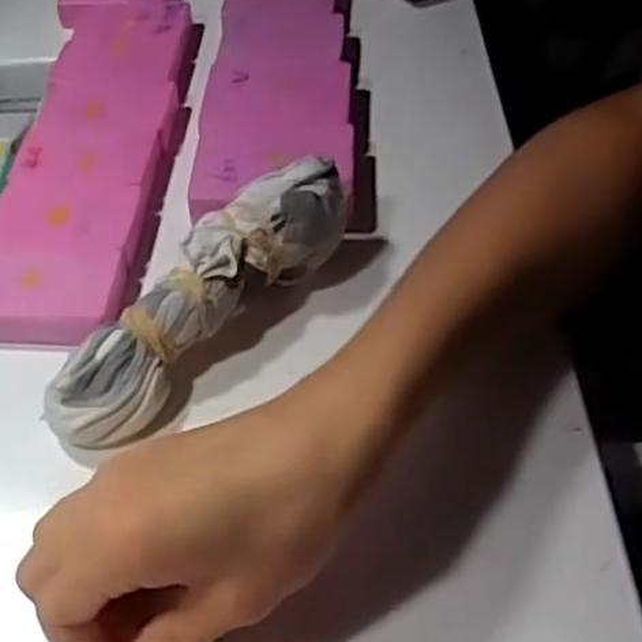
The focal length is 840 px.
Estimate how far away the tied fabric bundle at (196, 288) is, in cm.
34.7
